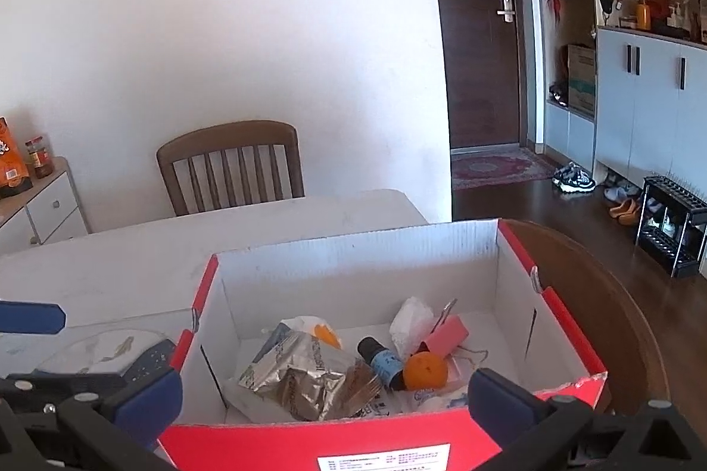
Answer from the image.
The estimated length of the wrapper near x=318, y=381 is 3 inches.
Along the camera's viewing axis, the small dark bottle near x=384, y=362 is 14 inches out.
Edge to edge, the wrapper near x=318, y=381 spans 2 inches.
